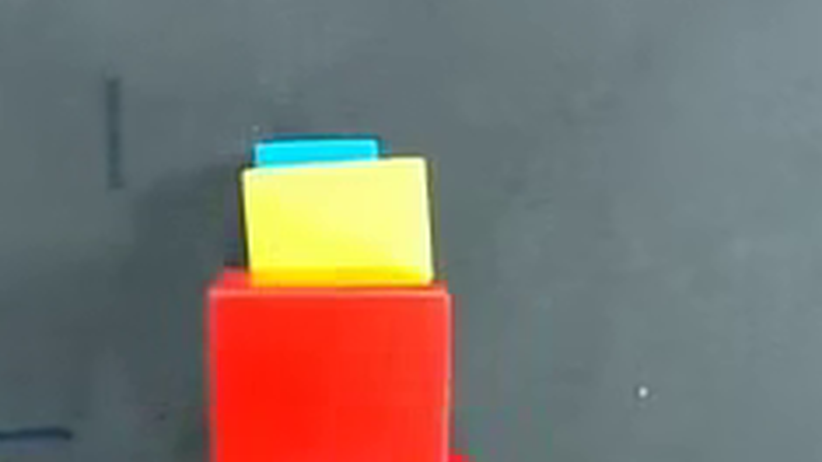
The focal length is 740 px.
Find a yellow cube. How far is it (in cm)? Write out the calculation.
Pixel: (323, 222)
Edges: (247, 224), (428, 219)
Span in the image = √((428 − 247)² + (224 − 219)²) = 181 px
Real span ≈ 3.0 cm
Depth = focal length × real span / span in the image = 740 × 3.0 / 181 = 12.3 cm
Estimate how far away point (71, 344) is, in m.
0.203
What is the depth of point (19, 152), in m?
0.198
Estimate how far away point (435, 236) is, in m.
0.215
